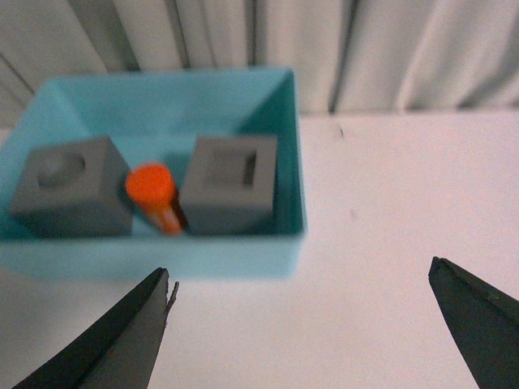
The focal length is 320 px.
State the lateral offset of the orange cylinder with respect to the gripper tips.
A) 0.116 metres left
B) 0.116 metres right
A
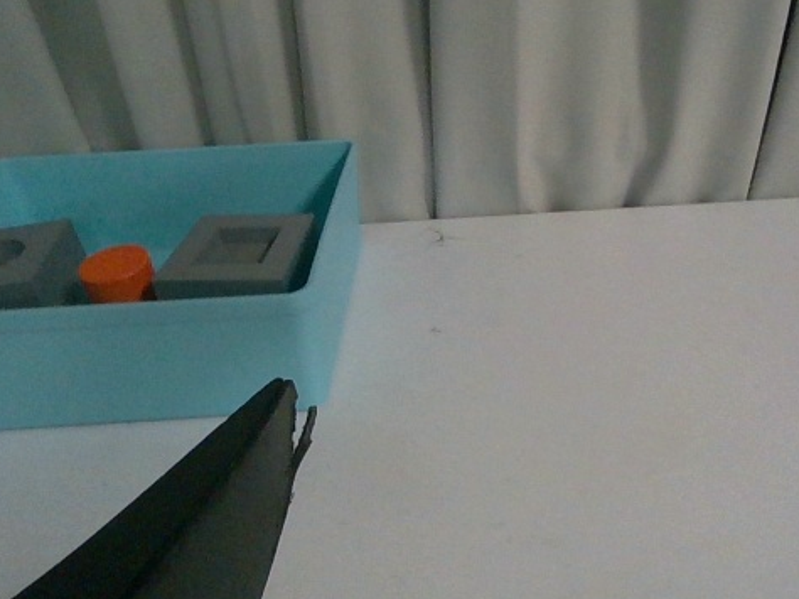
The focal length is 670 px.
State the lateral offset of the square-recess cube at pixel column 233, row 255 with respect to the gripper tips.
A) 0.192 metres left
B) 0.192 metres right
A
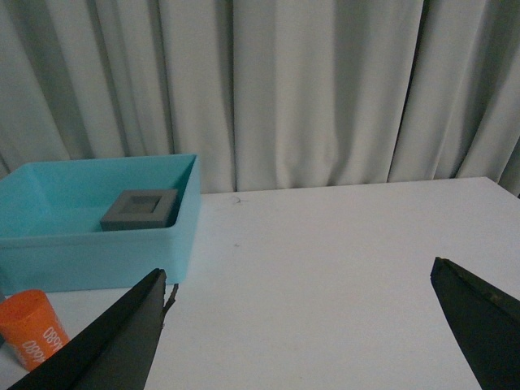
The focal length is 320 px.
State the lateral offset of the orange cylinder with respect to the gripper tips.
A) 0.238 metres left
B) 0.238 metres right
A
